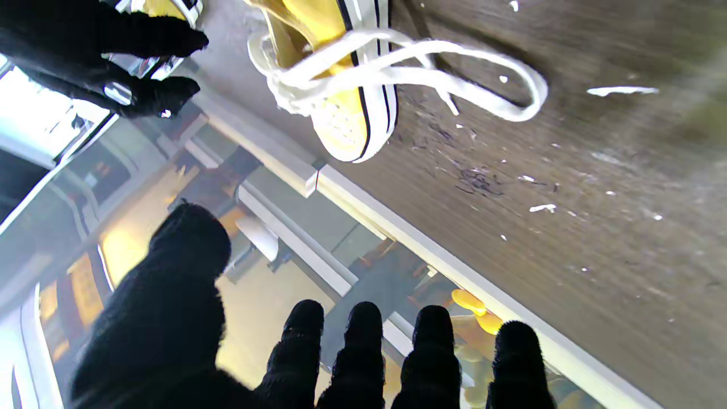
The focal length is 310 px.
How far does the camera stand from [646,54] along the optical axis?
107mm

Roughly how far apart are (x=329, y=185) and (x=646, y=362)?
545 millimetres

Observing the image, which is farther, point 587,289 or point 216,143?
point 216,143

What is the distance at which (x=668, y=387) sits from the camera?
32.7 cm

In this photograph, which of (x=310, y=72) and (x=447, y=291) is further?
(x=447, y=291)

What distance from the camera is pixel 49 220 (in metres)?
0.864

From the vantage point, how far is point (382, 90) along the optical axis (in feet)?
0.778

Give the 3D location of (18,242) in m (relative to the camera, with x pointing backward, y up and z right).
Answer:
(-0.867, -0.063, -0.953)

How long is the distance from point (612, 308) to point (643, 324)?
24mm

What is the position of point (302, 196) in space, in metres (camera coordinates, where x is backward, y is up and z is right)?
(-0.673, 0.052, -0.108)

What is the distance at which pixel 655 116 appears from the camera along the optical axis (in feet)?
0.400

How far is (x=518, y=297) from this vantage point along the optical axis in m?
0.451

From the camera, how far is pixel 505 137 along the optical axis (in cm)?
20.0

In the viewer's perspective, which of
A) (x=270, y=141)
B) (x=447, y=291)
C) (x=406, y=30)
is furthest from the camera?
(x=270, y=141)

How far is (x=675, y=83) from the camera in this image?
108 mm

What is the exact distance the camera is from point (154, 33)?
9.27 inches

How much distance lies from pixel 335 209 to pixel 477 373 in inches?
14.85

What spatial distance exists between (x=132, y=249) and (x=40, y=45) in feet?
2.199

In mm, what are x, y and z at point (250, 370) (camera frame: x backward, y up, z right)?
(-564, -274, -186)

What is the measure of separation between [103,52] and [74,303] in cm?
77.0

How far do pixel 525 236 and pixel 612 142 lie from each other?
0.540 ft

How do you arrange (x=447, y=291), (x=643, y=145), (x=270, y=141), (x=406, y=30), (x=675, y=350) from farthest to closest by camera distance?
1. (x=270, y=141)
2. (x=447, y=291)
3. (x=675, y=350)
4. (x=406, y=30)
5. (x=643, y=145)

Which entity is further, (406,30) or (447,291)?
(447,291)
